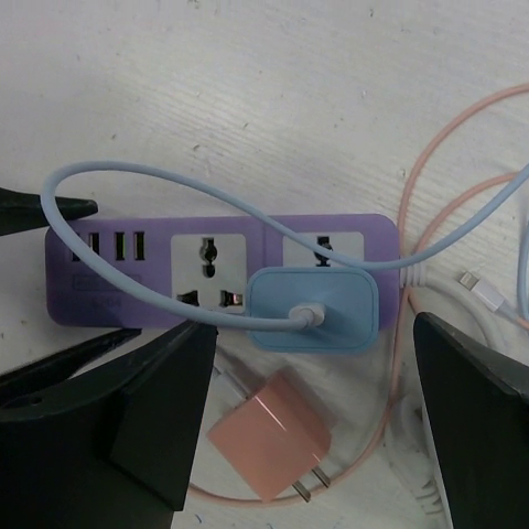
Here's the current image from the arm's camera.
Prompt: If you listed the objects in the order a Hebrew reader scans a line, which comes first, the smooth light blue plastic plug @ (347, 291) or the purple power strip @ (83, 300)? Answer in JSON.
Response: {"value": "the smooth light blue plastic plug"}

Prompt: In a left-right flipped copy of this picture, which side would the purple power strip @ (83, 300) be on relative to the smooth light blue plastic plug @ (347, 291), right or left? Answer in JSON.
Response: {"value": "right"}

